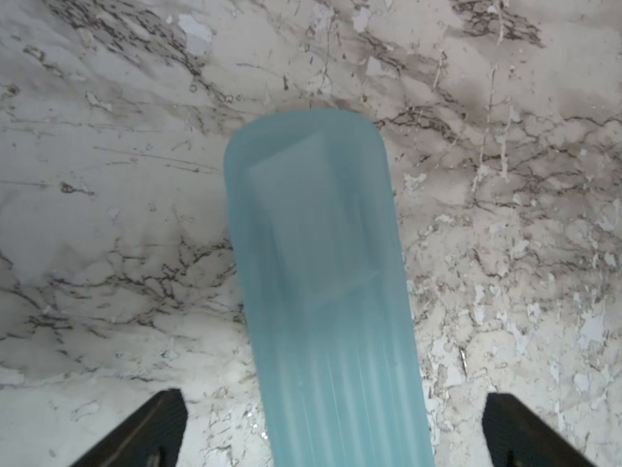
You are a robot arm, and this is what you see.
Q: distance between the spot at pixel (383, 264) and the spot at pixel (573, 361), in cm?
roughly 15.5 cm
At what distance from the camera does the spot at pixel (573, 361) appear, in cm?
roughly 20.5 cm
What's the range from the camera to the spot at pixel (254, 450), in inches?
roughly 6.1 in
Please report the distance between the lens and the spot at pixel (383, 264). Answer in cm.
roughly 16.9 cm
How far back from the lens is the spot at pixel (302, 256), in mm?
roughly 156 mm
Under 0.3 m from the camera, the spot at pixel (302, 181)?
yes
